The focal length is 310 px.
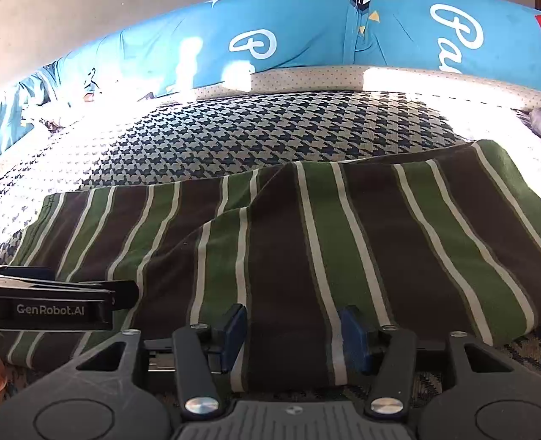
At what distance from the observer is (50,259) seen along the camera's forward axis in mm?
245

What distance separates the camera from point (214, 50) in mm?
475

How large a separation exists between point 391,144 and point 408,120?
6.2 cm

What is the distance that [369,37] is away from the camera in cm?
39.4

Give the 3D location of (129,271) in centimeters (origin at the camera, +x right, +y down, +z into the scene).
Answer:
(-10.4, 3.6, 21.5)

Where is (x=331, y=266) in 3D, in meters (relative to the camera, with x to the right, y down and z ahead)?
(0.036, 0.027, 0.183)

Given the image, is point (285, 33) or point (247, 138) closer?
point (247, 138)

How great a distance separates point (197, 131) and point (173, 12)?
317 mm

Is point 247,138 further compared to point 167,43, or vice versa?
point 167,43

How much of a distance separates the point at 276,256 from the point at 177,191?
0.417 ft

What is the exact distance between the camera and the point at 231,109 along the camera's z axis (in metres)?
0.431

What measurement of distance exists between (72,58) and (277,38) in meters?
0.524

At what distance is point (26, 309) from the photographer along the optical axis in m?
0.105

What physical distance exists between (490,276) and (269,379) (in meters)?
0.135

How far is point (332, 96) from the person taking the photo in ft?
1.343

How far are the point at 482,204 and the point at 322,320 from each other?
0.147 metres

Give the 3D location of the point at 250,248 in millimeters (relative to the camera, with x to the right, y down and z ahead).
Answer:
(-14, 19, 212)

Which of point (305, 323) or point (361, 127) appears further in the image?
point (361, 127)

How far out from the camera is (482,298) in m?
0.137

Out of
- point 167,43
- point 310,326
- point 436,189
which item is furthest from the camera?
point 167,43

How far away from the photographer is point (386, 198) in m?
0.219

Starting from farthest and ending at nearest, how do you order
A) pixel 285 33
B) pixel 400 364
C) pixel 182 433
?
1. pixel 285 33
2. pixel 400 364
3. pixel 182 433

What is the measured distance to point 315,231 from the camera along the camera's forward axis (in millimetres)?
207
